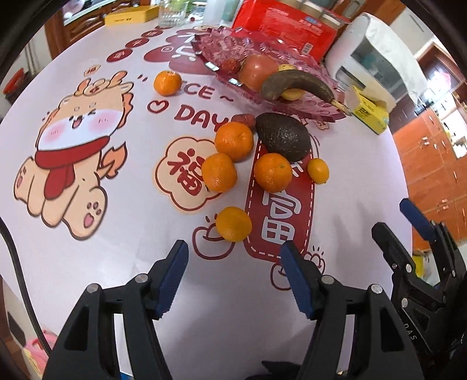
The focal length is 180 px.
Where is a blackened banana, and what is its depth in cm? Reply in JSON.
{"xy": [297, 83], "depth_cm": 20.7}
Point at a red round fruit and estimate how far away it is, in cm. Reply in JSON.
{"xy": [257, 71], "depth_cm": 21.5}
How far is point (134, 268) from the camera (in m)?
0.149
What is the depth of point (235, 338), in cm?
15.2
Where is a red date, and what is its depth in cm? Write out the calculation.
Location: (243, 119)
Opposite edges: (234, 115), (255, 124)
Size in the image = sqrt((255 - 234)**2 + (124 - 115)**2) = 23 px
Real size ~ 2.8 cm
Distance = focal length * real size / size in the image = 180 * 2.8 / 23 = 21.9 cm
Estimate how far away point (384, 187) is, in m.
0.312
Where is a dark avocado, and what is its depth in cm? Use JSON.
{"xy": [283, 135], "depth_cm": 19.3}
